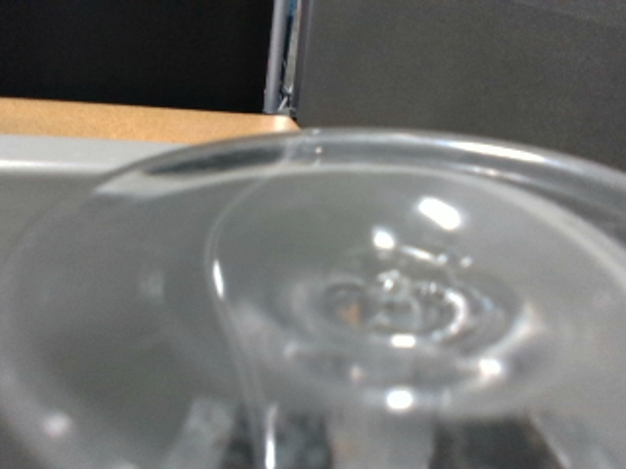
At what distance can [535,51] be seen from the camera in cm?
33.9

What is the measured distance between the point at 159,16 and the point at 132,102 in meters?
0.101

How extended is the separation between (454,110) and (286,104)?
0.386 meters

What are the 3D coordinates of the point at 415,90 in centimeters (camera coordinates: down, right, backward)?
(-10.9, 7.1, -45.9)

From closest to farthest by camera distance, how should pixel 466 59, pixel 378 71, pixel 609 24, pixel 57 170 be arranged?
pixel 57 170
pixel 609 24
pixel 466 59
pixel 378 71

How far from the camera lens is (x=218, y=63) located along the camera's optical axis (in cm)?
70.9

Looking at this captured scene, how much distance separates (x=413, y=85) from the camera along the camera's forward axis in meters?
0.460

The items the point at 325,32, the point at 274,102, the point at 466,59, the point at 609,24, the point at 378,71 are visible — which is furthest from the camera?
the point at 274,102

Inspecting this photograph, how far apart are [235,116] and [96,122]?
156 millimetres

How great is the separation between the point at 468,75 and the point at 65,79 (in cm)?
46.2

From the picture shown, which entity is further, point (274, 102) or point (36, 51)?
point (274, 102)

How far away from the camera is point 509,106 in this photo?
0.359 m

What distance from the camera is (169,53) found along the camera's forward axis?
26.91 inches

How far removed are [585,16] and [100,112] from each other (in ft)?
1.580

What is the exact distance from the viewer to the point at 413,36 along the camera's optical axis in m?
0.461

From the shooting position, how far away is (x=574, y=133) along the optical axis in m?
0.313

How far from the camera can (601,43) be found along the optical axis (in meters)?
0.297

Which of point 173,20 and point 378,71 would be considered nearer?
point 378,71

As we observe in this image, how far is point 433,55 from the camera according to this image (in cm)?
43.6

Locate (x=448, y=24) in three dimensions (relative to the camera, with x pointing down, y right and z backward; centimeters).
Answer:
(-14.5, 8.7, -41.6)

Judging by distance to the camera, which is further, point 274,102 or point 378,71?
point 274,102

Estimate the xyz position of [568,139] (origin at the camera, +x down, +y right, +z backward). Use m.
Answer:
(-0.049, 0.129, -0.317)

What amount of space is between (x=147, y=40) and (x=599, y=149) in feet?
1.727
